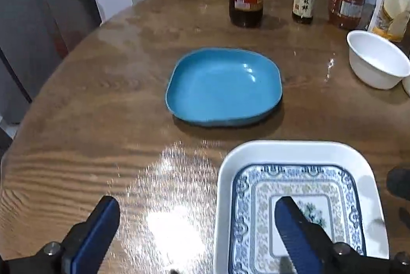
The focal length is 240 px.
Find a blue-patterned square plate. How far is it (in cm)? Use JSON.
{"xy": [301, 194], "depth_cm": 19.5}
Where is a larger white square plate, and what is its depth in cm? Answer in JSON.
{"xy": [301, 151], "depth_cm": 20.8}
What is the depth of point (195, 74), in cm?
30.6
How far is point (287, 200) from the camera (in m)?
0.11
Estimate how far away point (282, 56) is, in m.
0.34
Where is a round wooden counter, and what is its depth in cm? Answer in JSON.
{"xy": [106, 100], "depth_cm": 30.8}
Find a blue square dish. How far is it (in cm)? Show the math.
Pixel: (225, 86)
Opposite edges: (167, 87), (282, 87)
Apparent span = 282 - 167 = 115 px
Actual span ~ 13.4 cm
Distance = focal length * actual span / apparent span = 240 * 13.4 / 115 = 28.0 cm
